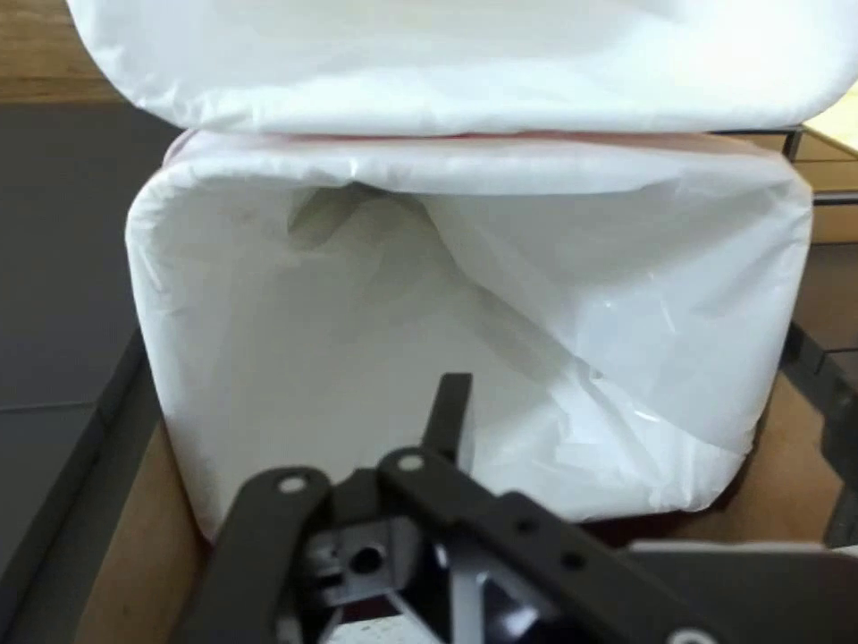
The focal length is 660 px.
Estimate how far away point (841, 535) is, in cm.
38.4
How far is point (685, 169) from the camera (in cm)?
33.8
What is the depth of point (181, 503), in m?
0.386
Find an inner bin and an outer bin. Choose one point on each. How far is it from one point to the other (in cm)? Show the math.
Inner bin: pixel (320, 305), depth ~ 53.3 cm
Outer bin: pixel (481, 103), depth ~ 30.5 cm
Difference in the image plane ~ 16.9 cm
Depth difference = 53.3 - 30.5 = 22.8 cm
Total distance = sqrt(difference in the image plane**2 + depth difference**2) = sqrt(16.9**2 + 22.8**2) = 28.4 cm
